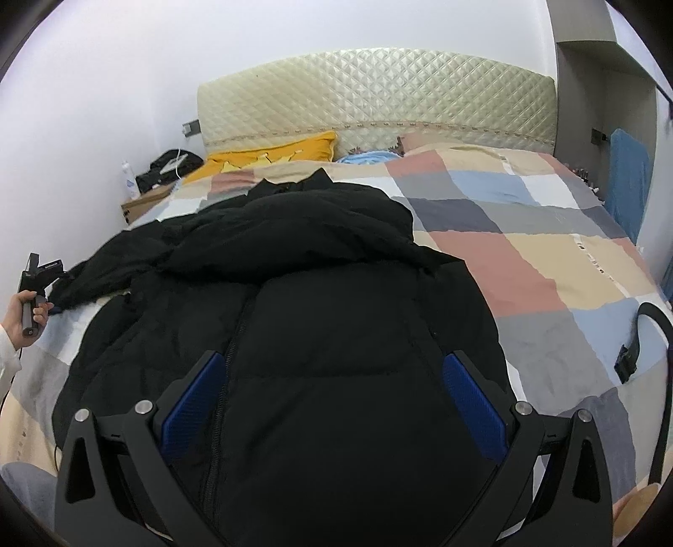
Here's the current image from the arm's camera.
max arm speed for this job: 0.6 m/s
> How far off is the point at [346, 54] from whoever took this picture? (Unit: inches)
approximately 30.5 inches
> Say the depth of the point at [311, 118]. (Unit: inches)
approximately 37.9 inches
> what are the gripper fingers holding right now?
nothing, they're open
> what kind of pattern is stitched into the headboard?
a quilted diamond pattern
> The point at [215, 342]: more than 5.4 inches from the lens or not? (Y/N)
Y
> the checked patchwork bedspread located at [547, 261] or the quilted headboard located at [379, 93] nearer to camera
the checked patchwork bedspread
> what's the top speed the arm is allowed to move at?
the arm can move at up to 0.6 m/s.
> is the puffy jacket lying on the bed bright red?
no, the puffy jacket is black.
